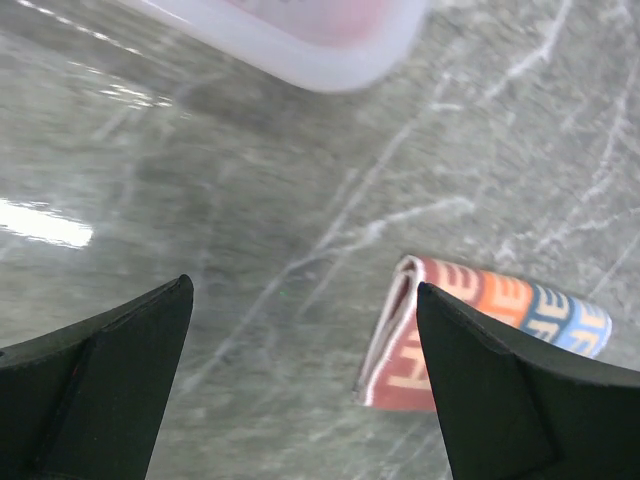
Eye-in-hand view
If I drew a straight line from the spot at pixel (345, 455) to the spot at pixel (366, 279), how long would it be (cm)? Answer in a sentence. Between the spot at pixel (345, 455) and the spot at pixel (366, 279), the distance is 16 cm.
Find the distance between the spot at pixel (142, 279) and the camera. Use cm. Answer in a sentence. From the viewpoint of this photo, the spot at pixel (142, 279) is 22 cm away.
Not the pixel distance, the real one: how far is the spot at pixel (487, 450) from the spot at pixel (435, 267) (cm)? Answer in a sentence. The direct distance between the spot at pixel (487, 450) and the spot at pixel (435, 267) works out to 21 cm.
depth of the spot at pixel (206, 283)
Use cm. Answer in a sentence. The spot at pixel (206, 283) has a depth from the camera of 24 cm.
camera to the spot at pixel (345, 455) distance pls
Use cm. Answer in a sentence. The camera's distance to the spot at pixel (345, 455) comes out to 33 cm.
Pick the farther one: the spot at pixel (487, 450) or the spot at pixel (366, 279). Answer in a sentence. Checking the spot at pixel (487, 450) against the spot at pixel (366, 279), the farther from the camera turns out to be the spot at pixel (366, 279).
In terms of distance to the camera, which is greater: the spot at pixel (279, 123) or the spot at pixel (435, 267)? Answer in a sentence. Between the spot at pixel (279, 123) and the spot at pixel (435, 267), the object deeper in the scene is the spot at pixel (435, 267).
